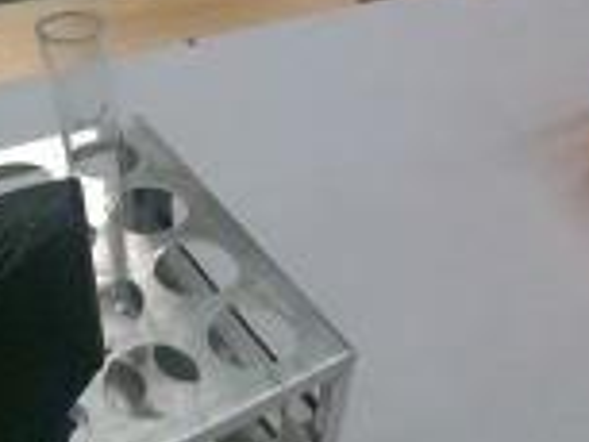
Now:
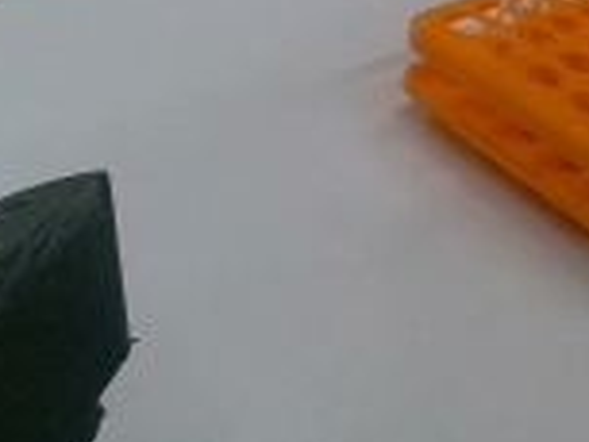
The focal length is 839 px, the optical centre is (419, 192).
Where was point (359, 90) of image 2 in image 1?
[549, 151]
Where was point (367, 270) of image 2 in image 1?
[578, 339]
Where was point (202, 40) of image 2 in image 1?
[396, 95]
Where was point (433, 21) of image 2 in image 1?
out of view
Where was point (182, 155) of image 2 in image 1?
[391, 213]
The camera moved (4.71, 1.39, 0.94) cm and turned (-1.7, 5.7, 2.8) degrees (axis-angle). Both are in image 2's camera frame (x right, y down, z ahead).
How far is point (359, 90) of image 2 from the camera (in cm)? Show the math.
Same point in image 1: (549, 151)
Lens distortion: small
Without the rotation = (549, 151) rotated by (1.7, -5.7, -2.8) degrees = (462, 122)
Disparity in x = 462 - 359 = 103 px
Pixels from centre = 462 - 419 = 43 px
Depth = (focal length * move right - pixels from centre * move ahead) / disparity = (839 * 4.71 - 43 * 0.94) / 103 = (3951.69 - 40.42) / 103 = 3911.27 / 103 = 38.0 cm
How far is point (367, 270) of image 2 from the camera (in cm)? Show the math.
Same point in image 1: (578, 339)
Lens distortion: small
Without the rotation = (578, 339) rotated by (1.7, -5.7, -2.8) degrees = (499, 306)
Disparity in x = 499 - 367 = 132 px
Pixels from centre = 499 - 419 = 80 px
Depth = (focal length * move right - pixels from centre * move ahead) / disparity = (839 * 4.71 - 80 * 0.94) / 132 = (3951.69 - 75.2) / 132 = 3876.49 / 132 = 29.4 cm
